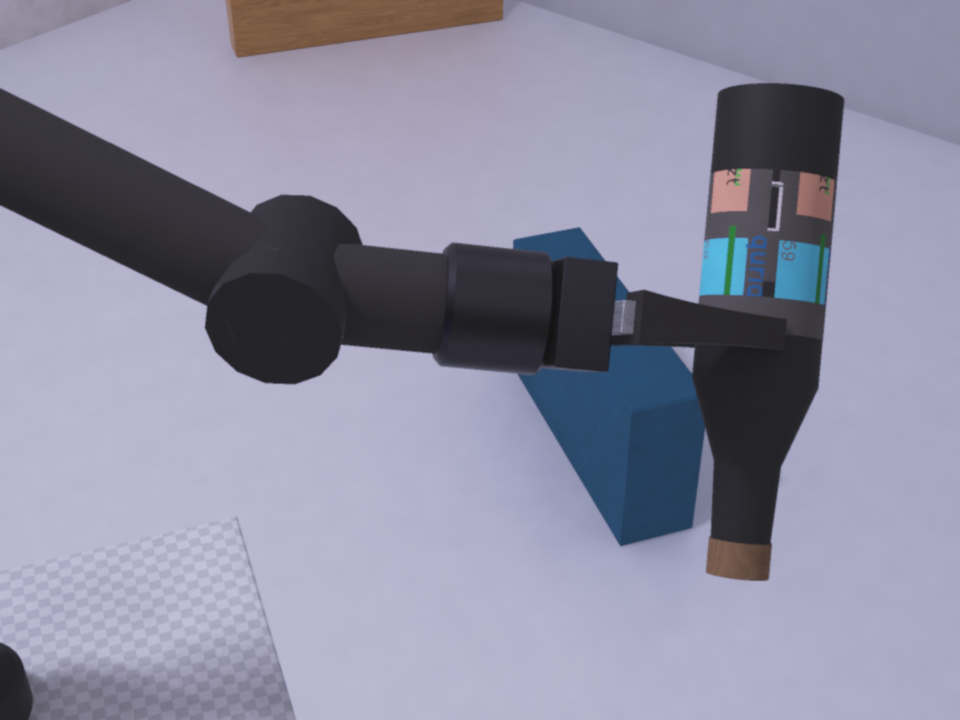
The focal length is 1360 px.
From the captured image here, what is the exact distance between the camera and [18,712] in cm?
86.8

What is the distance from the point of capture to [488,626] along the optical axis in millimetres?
1877

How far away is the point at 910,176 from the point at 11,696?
7.940 feet

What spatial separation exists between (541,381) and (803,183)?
5.185 ft

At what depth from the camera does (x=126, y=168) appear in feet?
1.943

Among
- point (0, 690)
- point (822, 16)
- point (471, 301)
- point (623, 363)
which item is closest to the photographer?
point (471, 301)

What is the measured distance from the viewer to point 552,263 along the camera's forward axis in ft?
2.039

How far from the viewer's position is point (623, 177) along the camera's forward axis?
9.411 feet

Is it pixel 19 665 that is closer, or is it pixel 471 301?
pixel 471 301

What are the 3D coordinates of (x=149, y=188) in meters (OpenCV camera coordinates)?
(-0.144, -0.075, 0.591)

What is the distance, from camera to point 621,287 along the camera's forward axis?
207.7 centimetres

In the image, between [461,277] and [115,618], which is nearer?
[461,277]

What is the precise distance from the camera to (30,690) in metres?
0.893

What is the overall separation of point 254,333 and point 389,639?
1325 millimetres

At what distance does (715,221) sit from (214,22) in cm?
308.9

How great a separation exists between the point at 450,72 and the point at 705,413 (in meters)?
2.731

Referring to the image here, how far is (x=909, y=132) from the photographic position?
3.027 m

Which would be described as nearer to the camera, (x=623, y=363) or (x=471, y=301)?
(x=471, y=301)

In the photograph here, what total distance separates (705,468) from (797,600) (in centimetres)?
29.4

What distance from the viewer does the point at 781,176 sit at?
2.046 feet

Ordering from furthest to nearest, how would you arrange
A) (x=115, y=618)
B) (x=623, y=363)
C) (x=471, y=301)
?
(x=623, y=363) → (x=115, y=618) → (x=471, y=301)

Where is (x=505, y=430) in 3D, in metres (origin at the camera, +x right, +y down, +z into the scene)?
(0.042, 0.115, 2.211)

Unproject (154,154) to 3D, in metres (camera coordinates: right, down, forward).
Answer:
(-0.708, -0.447, 2.952)
